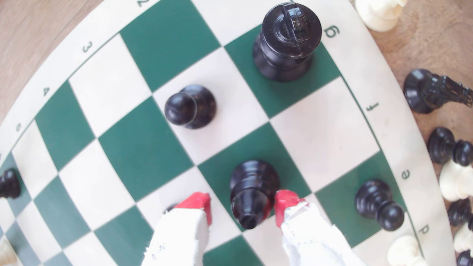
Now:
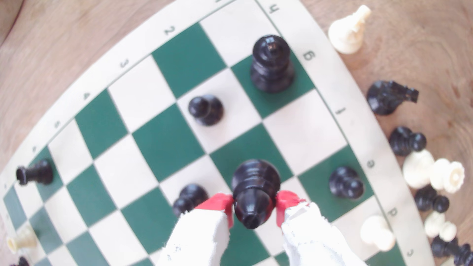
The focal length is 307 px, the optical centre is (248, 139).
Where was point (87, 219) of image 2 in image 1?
[60, 240]
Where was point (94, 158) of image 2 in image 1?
[58, 169]
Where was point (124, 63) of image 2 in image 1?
[87, 47]
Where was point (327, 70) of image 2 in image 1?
[356, 52]
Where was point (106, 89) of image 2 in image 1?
[67, 81]
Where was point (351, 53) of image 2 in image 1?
[384, 31]
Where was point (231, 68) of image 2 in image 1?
[226, 47]
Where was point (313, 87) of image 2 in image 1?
[339, 75]
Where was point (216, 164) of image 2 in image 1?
[207, 179]
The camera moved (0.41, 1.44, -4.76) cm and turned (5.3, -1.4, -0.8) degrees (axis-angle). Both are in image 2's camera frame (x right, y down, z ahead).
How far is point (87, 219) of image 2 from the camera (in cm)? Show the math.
In image 1: (60, 240)
Lens distortion: too large to triangulate
Depth by eye ~ 18.7 cm
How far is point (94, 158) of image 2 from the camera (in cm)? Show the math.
In image 1: (58, 169)
Lens distortion: too large to triangulate
Depth by eye ~ 18.4 cm
